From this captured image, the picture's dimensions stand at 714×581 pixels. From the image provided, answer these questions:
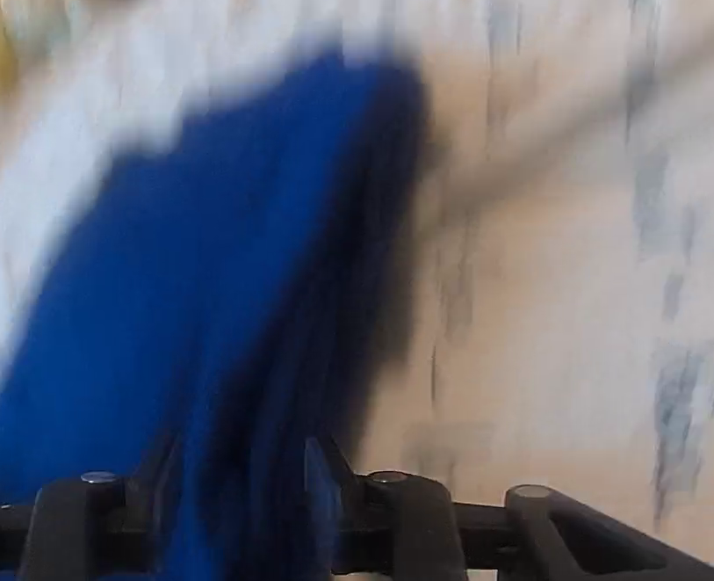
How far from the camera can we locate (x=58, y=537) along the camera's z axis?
72mm

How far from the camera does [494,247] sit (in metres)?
0.211

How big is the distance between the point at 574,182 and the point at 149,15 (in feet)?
1.814

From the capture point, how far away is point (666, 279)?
170mm

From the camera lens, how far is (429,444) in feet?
0.608

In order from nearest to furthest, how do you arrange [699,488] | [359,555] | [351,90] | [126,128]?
[359,555]
[699,488]
[351,90]
[126,128]

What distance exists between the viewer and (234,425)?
171 millimetres

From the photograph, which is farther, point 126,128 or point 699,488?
point 126,128

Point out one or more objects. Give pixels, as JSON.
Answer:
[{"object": "blue garment", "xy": [254, 267]}]

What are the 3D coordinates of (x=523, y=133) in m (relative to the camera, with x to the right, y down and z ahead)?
(0.062, -0.056, 0.229)

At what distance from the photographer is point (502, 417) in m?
0.178

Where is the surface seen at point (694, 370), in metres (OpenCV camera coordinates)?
(0.088, 0.020, 0.152)

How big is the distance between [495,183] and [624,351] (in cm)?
8.2

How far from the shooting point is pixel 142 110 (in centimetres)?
46.2

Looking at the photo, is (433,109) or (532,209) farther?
(433,109)

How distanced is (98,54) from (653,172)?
630mm

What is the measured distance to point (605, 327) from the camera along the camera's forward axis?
6.85 inches

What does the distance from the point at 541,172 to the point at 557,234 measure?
2.7 centimetres
